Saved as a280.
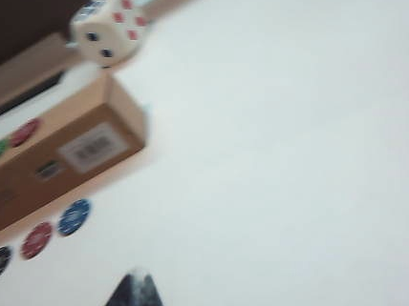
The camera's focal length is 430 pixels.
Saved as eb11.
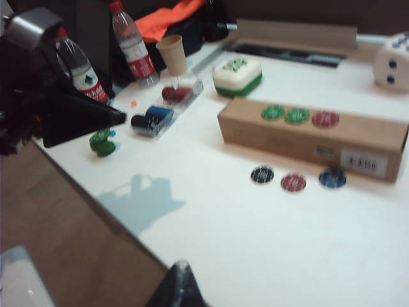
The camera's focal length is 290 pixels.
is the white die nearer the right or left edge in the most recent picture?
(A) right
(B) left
(A)
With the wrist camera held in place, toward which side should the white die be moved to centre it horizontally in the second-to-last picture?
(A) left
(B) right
(B)
